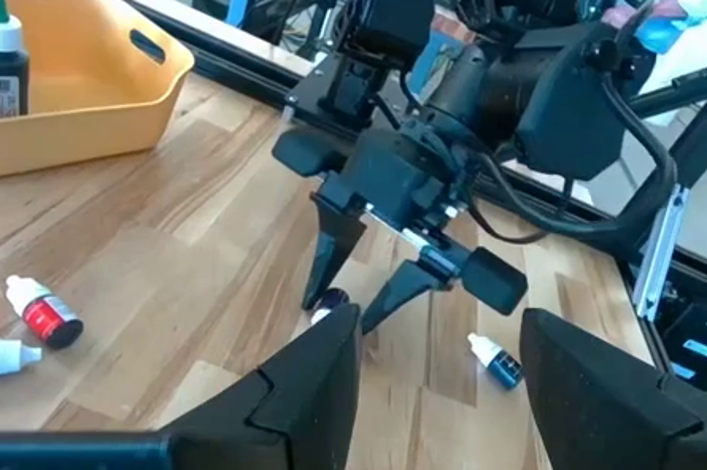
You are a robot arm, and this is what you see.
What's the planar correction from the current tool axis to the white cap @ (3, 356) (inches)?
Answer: To line the gripper up with the white cap @ (3, 356) in its own frame, it should move 7.8 inches left and 3.0 inches down.
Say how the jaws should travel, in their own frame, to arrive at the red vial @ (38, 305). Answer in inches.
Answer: The hand-frame displacement from the fingertips to the red vial @ (38, 305) is 7.8 inches left, 2.5 inches down and 5.5 inches forward.
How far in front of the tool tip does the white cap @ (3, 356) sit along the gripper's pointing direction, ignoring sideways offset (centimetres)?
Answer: Roughly 10.9 centimetres.
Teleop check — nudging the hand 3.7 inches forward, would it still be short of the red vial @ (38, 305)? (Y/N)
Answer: Y.
